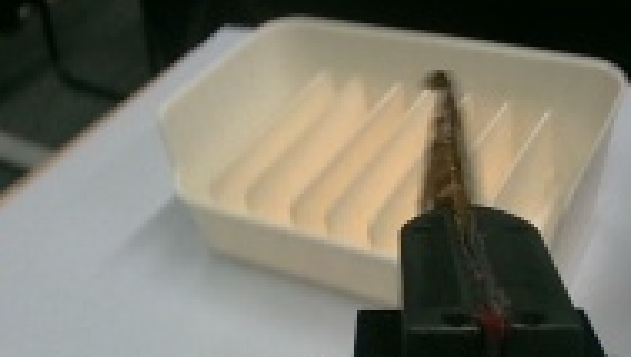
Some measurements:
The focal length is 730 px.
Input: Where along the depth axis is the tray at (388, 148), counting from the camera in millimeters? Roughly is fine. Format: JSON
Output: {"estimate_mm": 409}
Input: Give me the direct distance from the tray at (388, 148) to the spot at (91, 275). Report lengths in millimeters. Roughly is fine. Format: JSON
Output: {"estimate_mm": 202}
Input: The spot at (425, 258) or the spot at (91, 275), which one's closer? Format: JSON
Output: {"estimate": "spot at (425, 258)"}
